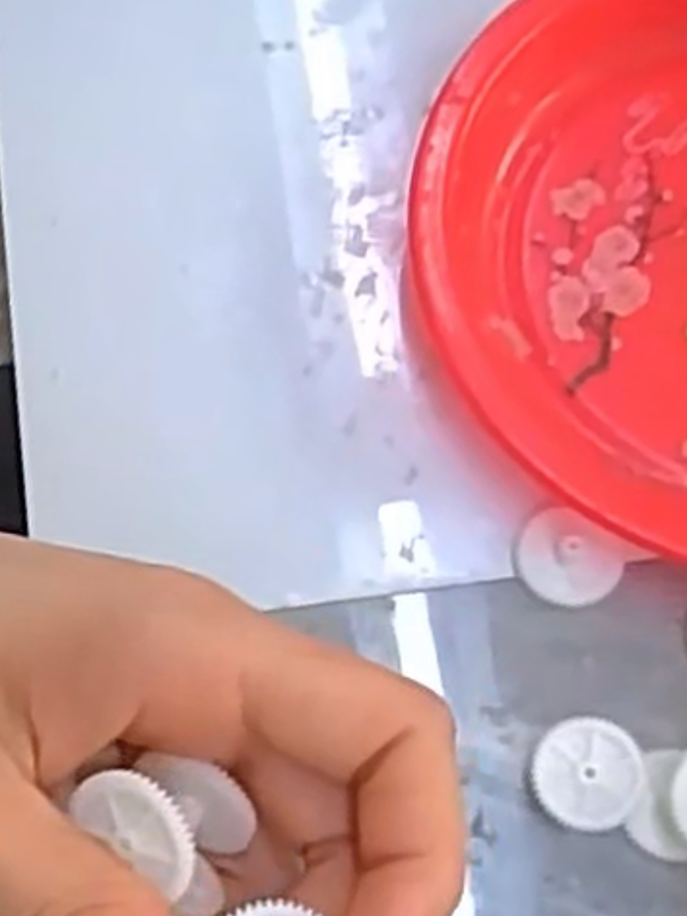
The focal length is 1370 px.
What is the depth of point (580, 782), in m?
0.262
